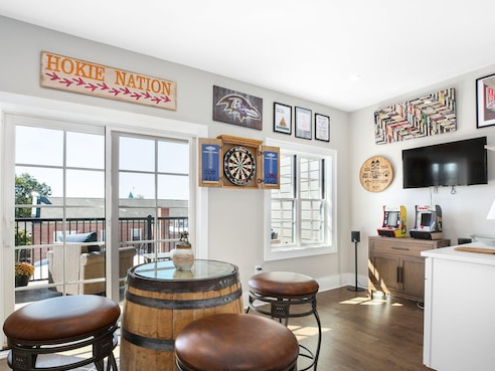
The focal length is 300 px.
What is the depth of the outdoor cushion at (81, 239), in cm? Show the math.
Opposite edges: (56, 240), (97, 240)
True size ≈ 38.4 cm
Size in pixels = 97 − 56 = 41 px
Distance from the camera = focal length × true size / size in pixels = 300 × 38.4 / 41 = 281.0 cm
